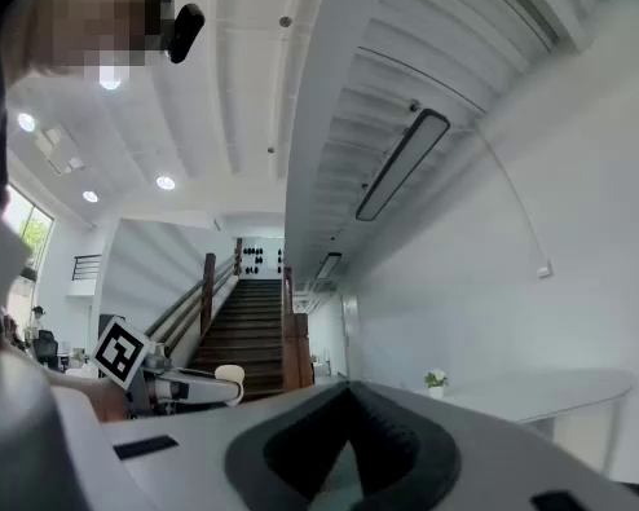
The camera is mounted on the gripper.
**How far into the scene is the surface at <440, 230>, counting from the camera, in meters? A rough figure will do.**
The depth is 1.59 meters.

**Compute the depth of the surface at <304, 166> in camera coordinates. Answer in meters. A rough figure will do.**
I'd estimate 1.52 meters.

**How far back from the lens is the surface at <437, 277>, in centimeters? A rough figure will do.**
Roughly 158 centimeters from the viewpoint.

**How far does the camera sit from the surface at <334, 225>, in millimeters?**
About 2752 millimeters from the camera.

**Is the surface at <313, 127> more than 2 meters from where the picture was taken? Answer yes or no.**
no

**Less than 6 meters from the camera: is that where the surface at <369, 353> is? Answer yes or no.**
yes

